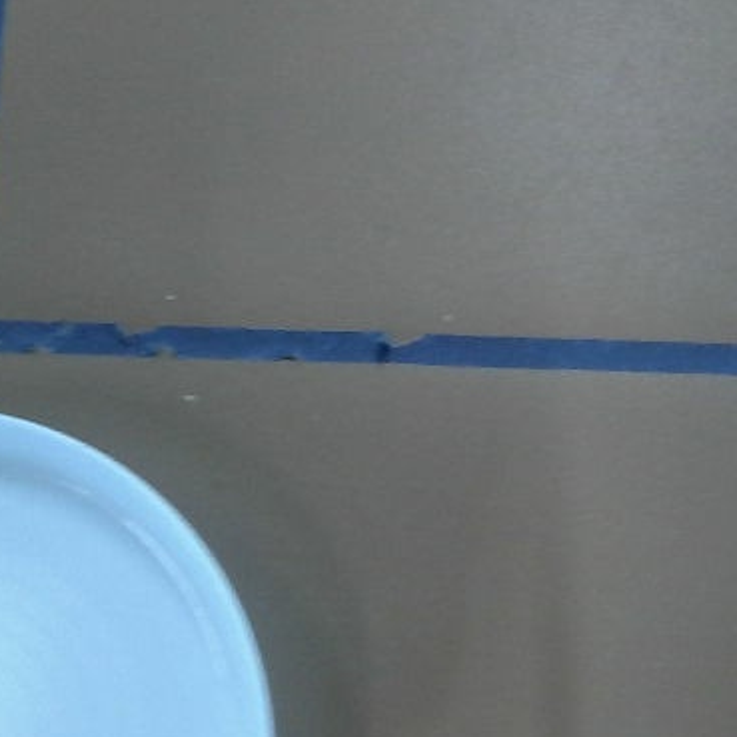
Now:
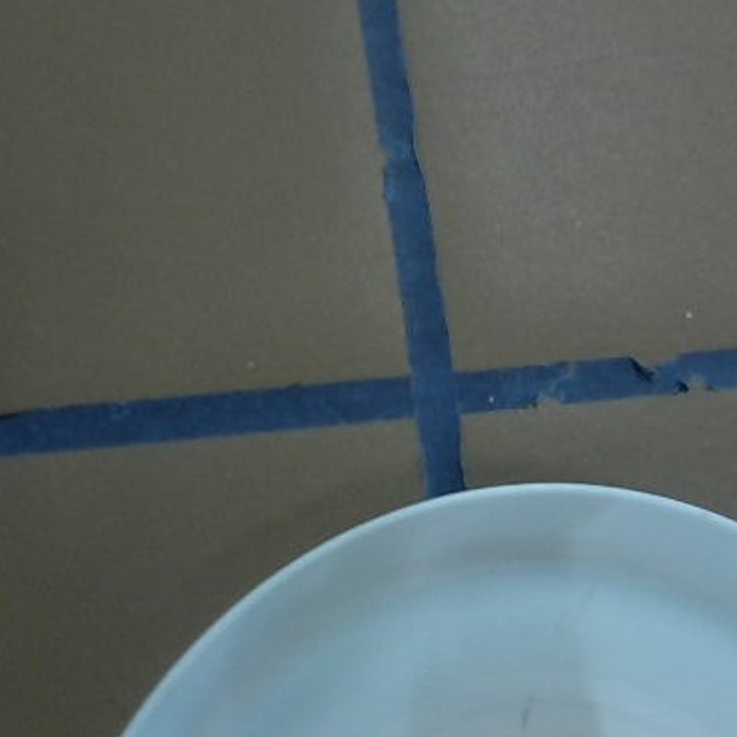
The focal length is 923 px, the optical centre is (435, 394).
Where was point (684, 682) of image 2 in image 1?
[81, 570]
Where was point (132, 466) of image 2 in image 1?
out of view
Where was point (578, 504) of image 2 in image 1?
[7, 427]
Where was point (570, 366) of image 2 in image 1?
[65, 325]
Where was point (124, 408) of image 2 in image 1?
out of view
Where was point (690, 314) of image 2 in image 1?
[172, 296]
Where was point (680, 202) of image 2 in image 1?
[191, 206]
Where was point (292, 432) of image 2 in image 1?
out of view
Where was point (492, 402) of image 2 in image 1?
out of view
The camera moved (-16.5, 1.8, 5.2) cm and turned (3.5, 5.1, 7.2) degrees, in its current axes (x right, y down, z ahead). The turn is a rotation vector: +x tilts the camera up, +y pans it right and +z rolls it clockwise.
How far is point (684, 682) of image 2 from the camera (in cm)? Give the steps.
Match in image 1: (81, 570)
Lens distortion: small
Without the rotation = (81, 570) rotated by (-3.5, -5.1, -7.2) degrees = (7, 688)
Shift in x = 7 - 684 = -677 px
Pixels from centre = 7 - 435 = -428 px
Depth = (focal length × move right - pixels from centre × move ahead) / shift = (923 × (-16.5) - (-428) × 5.2) / (-677) = (-15229.5 - (-2225.6)) / (-677) = -13003.9 / (-677) = 19.2 cm
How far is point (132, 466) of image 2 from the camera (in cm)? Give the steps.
Match in image 1: out of view, so can't triangulate
Depth ≈ 19.5 cm
